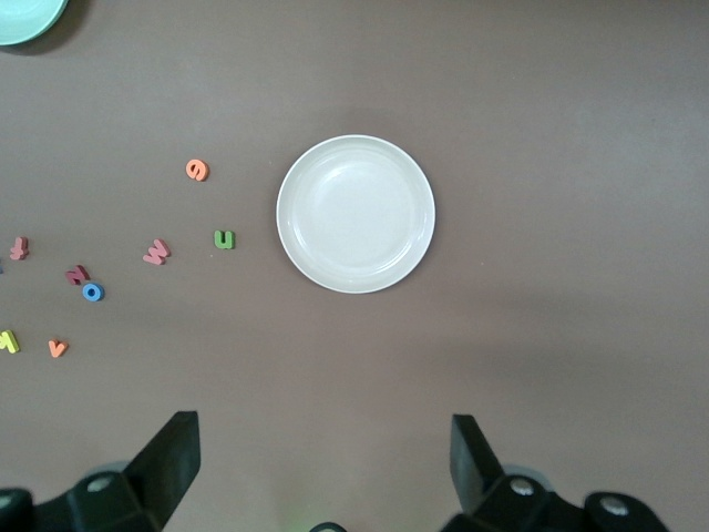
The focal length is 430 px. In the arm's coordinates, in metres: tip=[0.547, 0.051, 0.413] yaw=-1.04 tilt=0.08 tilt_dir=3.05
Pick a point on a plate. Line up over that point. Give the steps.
Plate: pixel (356, 207)
Going straight down, the gripper lands at: (361, 255)
Gap right in the picture ≈ -0.005 m
Gap up in the picture ≈ 0.062 m
Picture right, in the arm's axes = (cos(yaw), sin(yaw)) = (cos(-1.04), sin(-1.04)) = (0.506, -0.862)
Picture up, in the arm's axes = (-sin(yaw), cos(yaw)) = (0.862, 0.506)
Move = gap right × picture right + gap up × picture up = -0.005 × (0.506, -0.862) + 0.062 × (0.862, 0.506) = (0.051, 0.036) m
Goal = tip + move = (0.547, 0.051) + (0.051, 0.036) = (0.598, 0.087) m
Distance to move = √(0.051² + 0.036²) = 0.062 m
Lined up to begin with (within 0.02 m)? 0.062 ≥ 0.02, so no
